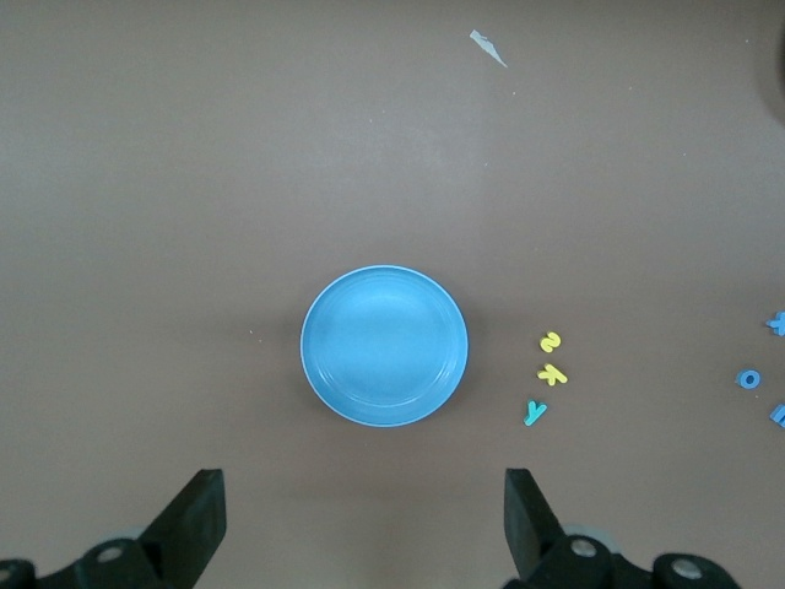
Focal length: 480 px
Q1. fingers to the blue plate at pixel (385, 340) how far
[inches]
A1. 16.4

